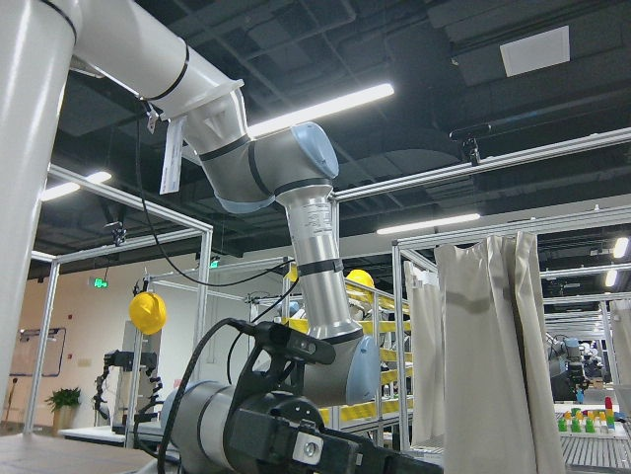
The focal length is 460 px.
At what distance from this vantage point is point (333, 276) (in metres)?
0.82

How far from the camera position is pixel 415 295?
231.1 centimetres

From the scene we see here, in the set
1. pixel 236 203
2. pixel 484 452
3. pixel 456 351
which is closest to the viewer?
pixel 236 203

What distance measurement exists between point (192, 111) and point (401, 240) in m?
1.51

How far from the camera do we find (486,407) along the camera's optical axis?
177.7 centimetres

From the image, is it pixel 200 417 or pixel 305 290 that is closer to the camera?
pixel 200 417

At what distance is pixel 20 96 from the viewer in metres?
0.53

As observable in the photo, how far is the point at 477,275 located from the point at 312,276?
1.33m

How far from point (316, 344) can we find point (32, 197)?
0.37 m

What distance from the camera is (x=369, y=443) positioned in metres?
0.36

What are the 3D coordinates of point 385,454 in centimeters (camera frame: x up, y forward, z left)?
(-17.1, 35.5, -5.3)

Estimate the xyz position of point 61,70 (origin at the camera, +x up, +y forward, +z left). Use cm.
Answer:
(21.4, 59.1, 33.1)

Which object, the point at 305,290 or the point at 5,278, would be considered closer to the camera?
the point at 5,278

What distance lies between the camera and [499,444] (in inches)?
67.09

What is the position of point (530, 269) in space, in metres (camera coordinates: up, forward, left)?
(-0.132, 1.796, -0.844)

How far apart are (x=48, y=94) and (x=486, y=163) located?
3.957 feet

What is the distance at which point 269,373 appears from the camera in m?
0.50

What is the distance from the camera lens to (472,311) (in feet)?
6.28

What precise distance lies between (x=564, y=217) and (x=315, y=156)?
54.90 inches

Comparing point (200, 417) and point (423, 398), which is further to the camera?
point (423, 398)

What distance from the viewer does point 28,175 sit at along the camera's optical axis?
521 mm

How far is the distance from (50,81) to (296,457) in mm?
527

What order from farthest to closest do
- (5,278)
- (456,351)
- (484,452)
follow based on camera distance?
(456,351)
(484,452)
(5,278)
